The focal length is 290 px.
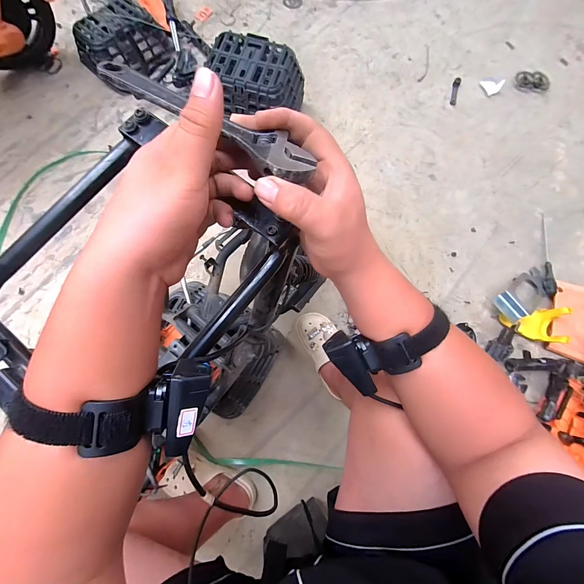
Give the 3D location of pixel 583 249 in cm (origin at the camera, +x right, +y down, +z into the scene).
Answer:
(98.2, -14.4, 96.8)

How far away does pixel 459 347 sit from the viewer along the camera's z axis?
26.6cm

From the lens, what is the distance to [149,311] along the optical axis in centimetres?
19.7

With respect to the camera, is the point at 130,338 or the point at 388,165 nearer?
the point at 130,338

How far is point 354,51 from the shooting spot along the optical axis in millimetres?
1204

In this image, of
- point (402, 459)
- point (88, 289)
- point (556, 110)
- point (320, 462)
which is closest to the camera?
point (88, 289)

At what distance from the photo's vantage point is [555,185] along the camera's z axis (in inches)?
40.60

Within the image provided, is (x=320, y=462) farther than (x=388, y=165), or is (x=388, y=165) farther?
(x=388, y=165)

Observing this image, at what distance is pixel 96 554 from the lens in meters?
0.204

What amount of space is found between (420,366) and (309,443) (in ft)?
2.115

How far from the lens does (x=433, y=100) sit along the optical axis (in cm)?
113.1

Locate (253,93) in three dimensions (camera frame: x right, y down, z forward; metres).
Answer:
(-0.119, -0.615, 0.887)

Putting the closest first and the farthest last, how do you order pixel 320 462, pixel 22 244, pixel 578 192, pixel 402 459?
pixel 22 244, pixel 402 459, pixel 320 462, pixel 578 192

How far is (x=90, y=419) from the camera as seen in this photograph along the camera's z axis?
0.181 m

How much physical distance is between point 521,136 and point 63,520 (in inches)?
60.70

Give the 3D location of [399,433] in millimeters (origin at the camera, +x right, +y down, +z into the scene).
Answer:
(126, 165, 335)

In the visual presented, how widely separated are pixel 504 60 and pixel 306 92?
79.5 cm

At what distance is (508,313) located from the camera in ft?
2.871

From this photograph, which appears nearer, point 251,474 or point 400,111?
point 251,474

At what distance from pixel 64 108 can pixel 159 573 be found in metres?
1.540

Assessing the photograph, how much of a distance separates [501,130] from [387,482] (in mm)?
1340

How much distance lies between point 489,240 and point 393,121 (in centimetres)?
57.9

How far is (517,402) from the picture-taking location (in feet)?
0.852
